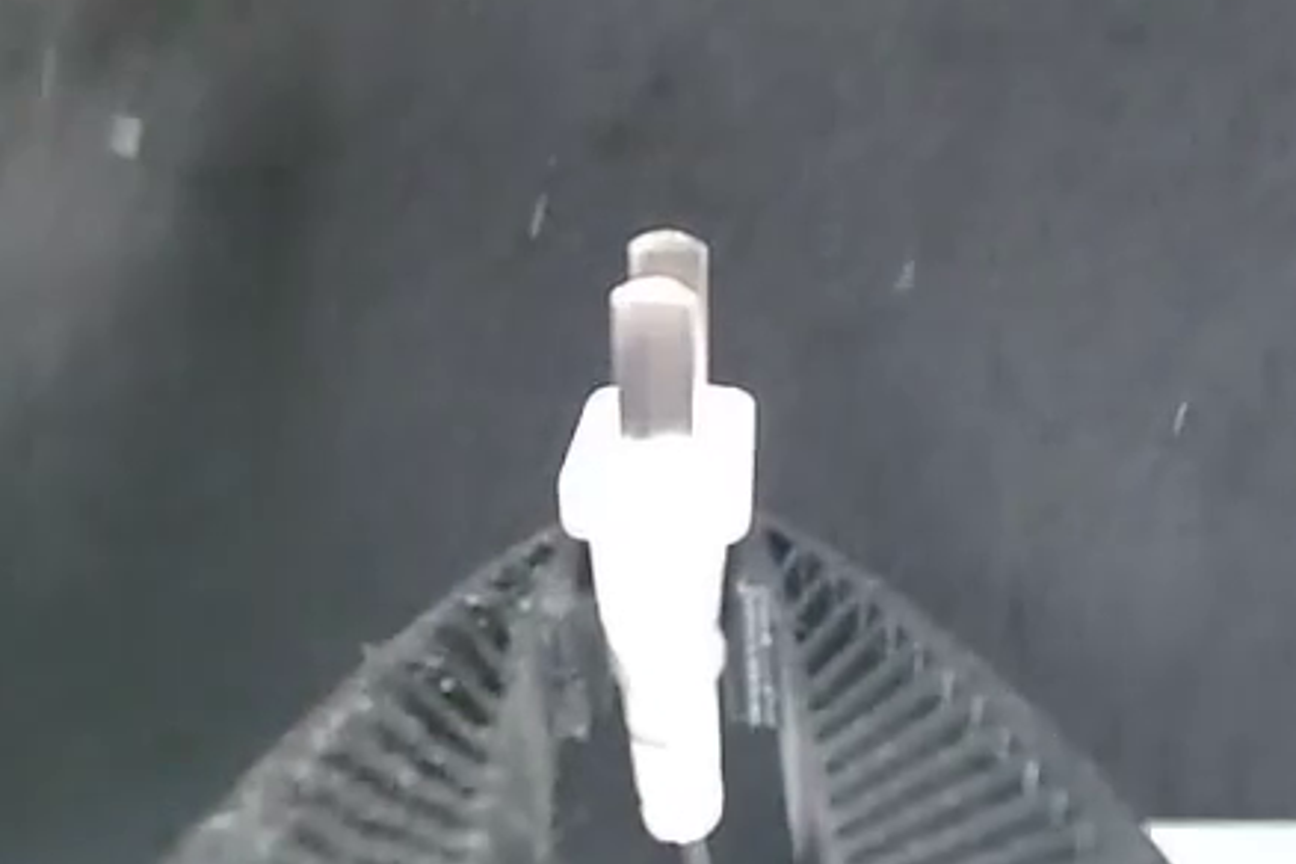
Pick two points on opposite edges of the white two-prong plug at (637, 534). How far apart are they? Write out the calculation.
Real span ≈ 1.5 cm
Edges: (563, 527), (733, 544)
Apparent span = sqrt((733 - 563)^2 + (544 - 527)^2) = 171 px
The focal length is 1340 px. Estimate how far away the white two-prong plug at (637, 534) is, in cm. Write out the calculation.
Depth = focal length * real span / apparent span = 1340 * 1.5 / 171 = 11.8 cm
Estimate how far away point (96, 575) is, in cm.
14.5
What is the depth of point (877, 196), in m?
0.152
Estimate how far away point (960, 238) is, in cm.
15.3
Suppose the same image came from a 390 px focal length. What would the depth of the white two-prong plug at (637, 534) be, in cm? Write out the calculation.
Depth = focal length * real span / apparent span = 390 * 1.5 / 171 = 3.4 cm
